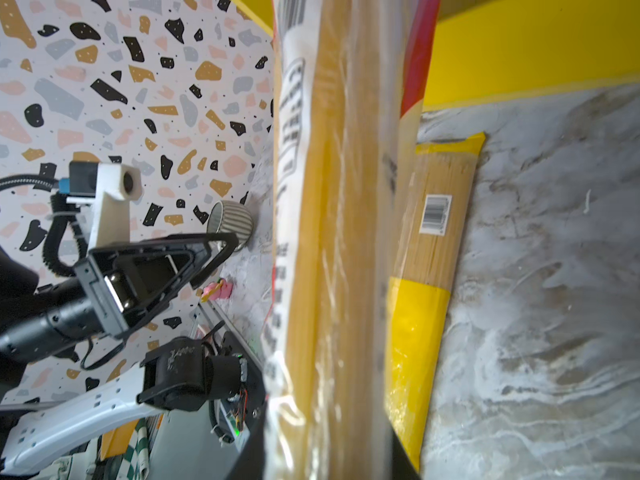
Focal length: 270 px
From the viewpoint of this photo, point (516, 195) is 0.239 m away.
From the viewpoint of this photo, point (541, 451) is 0.188 m away.
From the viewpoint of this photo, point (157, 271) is 0.223 m away.
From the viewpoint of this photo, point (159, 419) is 0.711 m away.
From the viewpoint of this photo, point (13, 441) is 0.356 m away.
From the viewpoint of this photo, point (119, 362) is 0.654 m away.
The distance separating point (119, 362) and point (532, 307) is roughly 0.819 m.
